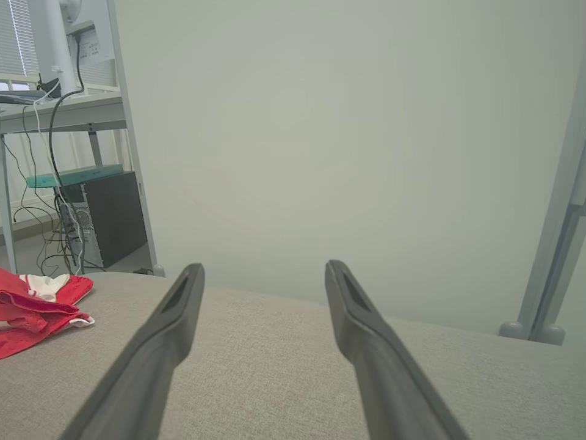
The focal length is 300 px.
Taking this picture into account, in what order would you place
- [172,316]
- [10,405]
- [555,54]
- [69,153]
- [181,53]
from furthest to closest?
[69,153]
[181,53]
[555,54]
[10,405]
[172,316]

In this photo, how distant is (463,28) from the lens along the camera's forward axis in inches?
21.62

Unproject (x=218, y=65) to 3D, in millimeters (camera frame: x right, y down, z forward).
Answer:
(-171, -347, 691)

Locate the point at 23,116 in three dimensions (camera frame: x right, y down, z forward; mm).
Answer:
(-979, -382, 1006)

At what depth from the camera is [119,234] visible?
1.608m

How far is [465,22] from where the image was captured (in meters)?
0.546

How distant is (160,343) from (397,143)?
0.626 m

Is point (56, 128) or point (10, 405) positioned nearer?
point (10, 405)

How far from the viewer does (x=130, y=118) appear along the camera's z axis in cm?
80.4

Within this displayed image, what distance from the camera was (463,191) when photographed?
0.610m

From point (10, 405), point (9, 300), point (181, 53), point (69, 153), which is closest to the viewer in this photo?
point (10, 405)

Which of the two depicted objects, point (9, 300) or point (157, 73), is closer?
point (9, 300)

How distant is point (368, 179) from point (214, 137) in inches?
14.89

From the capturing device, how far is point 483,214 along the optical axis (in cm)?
60.9

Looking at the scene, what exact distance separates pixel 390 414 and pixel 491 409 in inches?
11.54

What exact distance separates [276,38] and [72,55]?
829 millimetres

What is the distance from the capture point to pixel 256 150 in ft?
2.349

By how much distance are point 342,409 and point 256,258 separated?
554 mm

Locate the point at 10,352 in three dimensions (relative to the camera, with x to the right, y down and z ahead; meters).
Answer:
(-0.345, 0.161, 0.314)

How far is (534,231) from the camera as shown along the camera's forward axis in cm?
59.0

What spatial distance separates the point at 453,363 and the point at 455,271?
1.164 feet

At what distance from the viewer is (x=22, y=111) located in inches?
38.39

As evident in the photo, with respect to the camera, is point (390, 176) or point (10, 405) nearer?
point (10, 405)
